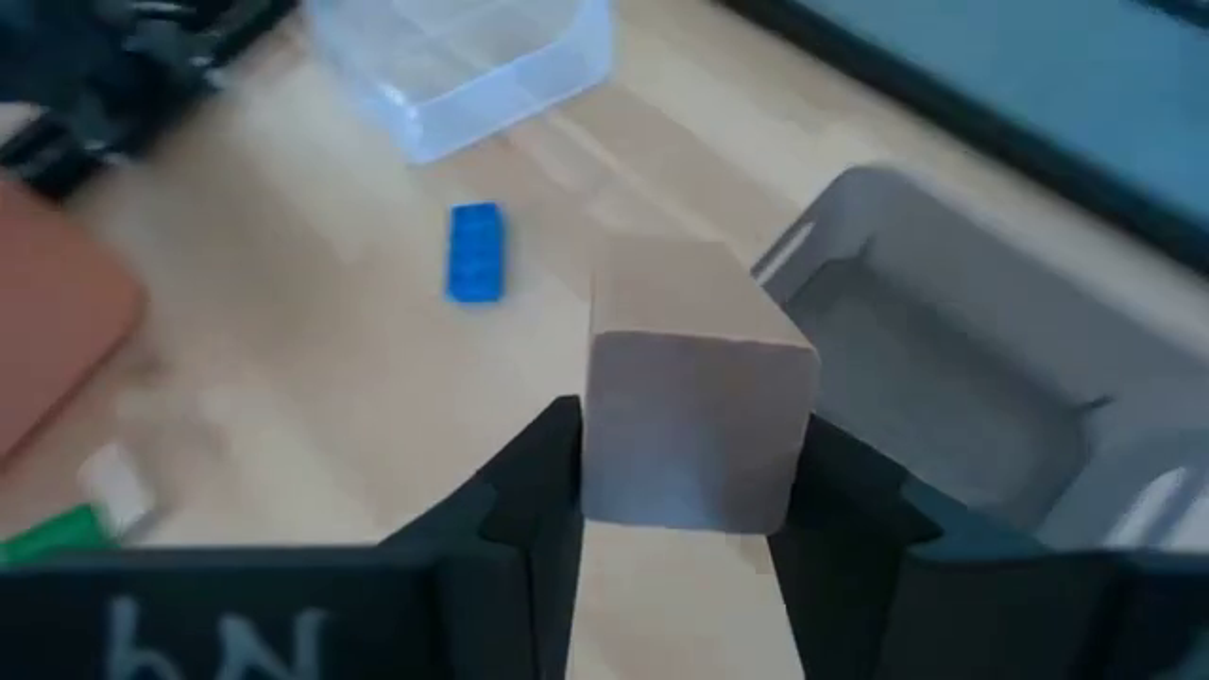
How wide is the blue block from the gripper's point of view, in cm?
3.6 cm.

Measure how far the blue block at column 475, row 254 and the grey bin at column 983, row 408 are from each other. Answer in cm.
31.2 cm.

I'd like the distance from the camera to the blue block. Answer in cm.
39.5 cm.

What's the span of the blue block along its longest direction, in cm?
6.7 cm.

